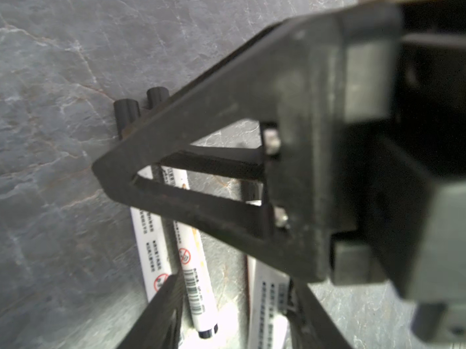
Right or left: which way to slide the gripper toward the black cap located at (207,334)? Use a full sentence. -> Aligning the TCP with the black cap located at (207,334) requires a shift to the left.
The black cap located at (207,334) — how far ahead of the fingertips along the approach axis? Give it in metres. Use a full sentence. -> The forward distance from the fingertips along the approach axis to the black cap located at (207,334) is 0.009m.
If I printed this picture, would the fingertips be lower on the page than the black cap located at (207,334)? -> No.
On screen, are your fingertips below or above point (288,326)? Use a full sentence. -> In the picture, the fingertips are above point (288,326).
